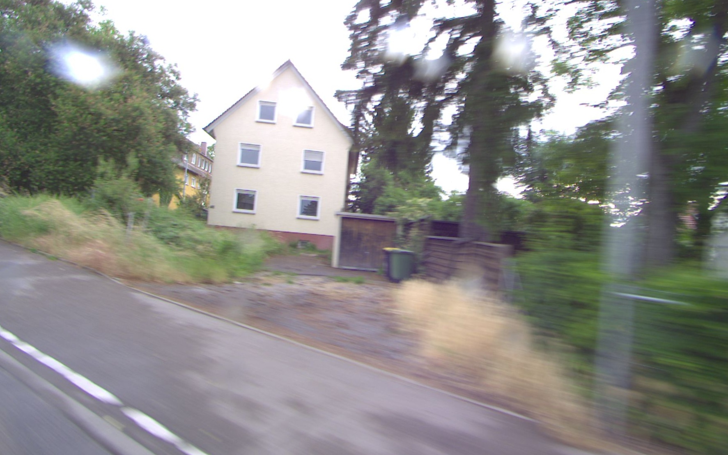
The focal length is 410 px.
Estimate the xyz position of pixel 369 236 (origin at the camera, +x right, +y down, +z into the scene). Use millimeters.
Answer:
(262, 382, 17270)

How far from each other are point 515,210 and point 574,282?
12119 millimetres

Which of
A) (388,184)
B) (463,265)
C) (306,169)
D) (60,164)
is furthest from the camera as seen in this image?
(306,169)

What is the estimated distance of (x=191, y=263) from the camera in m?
9.70

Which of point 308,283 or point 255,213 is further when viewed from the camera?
point 255,213

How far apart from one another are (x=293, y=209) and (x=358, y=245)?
351 inches

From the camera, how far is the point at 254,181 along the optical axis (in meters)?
24.9

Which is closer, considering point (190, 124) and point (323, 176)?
point (190, 124)

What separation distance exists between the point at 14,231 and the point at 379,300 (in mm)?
9053

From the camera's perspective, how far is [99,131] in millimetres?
15781

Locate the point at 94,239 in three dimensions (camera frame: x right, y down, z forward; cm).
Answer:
(-625, 27, 960)

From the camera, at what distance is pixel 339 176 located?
25.1m

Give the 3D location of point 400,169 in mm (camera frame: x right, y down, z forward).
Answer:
(1066, -1600, 11623)

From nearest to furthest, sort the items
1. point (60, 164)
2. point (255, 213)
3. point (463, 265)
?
point (463, 265) → point (60, 164) → point (255, 213)

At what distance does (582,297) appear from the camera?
12.9ft

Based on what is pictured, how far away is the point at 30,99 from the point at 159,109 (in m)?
4.70

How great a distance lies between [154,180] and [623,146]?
61.2ft

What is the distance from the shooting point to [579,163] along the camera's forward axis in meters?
9.57

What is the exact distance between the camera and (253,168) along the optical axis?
24896 mm

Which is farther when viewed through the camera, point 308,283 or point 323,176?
point 323,176

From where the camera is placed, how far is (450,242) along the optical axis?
446 inches

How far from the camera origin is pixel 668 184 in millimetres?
7548

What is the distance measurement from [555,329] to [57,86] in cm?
1927
